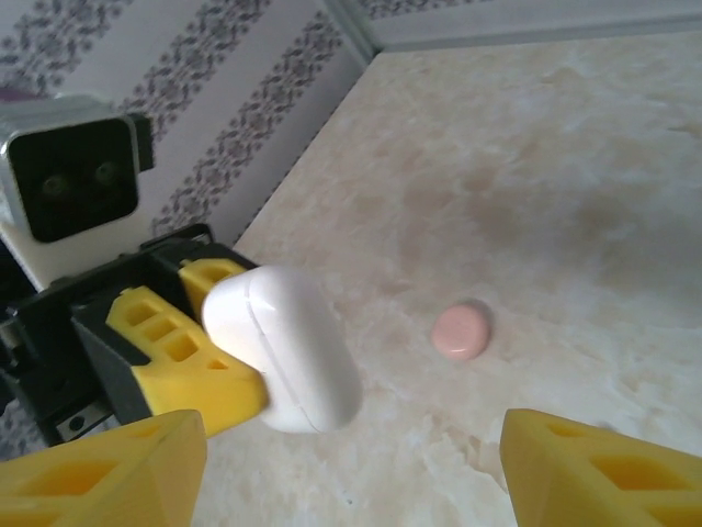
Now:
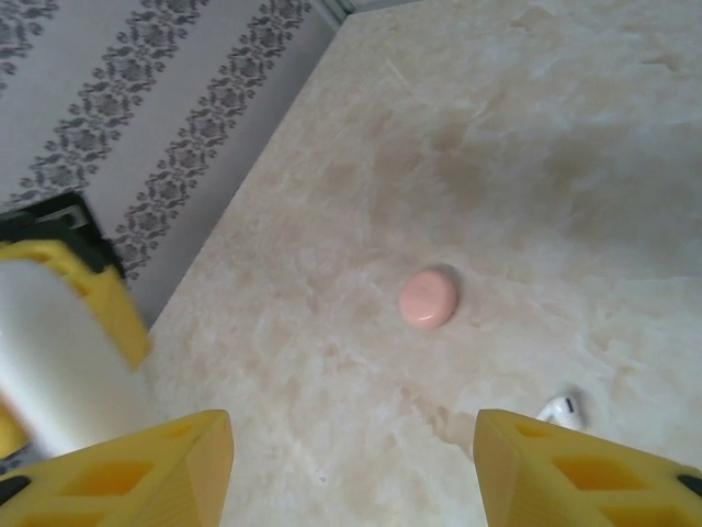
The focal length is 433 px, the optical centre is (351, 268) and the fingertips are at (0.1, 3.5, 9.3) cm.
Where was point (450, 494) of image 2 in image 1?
[482, 521]
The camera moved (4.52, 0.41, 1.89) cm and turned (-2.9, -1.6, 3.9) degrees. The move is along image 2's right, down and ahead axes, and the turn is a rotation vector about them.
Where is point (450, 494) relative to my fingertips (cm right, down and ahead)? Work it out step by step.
Match in image 1: (482, 521)
Lens distortion: small
Without the rotation = (482, 521) rotated by (2.9, 1.6, -3.9) degrees = (507, 485)
Disparity in x = 507 - 450 = 57 px
Pixels from centre = 507 - 351 = 156 px
Depth = (focal length * move right - pixels from centre * move ahead) / disparity = (433 * 4.52 - 156 * 1.89) / 57 = (1957.16 - 294.84) / 57 = 1662.32 / 57 = 29.2 cm
Right of the camera ~ 6.7 cm
Down from the camera ~ 15.5 cm
From the fingertips = (right, down, depth) - fingertips = (6.7, 15.5, 29.2) - (0.1, 3.5, 9.3) = (6.6, 12.0, 19.9) cm
If I closed now, would that point be between the fingertips? no
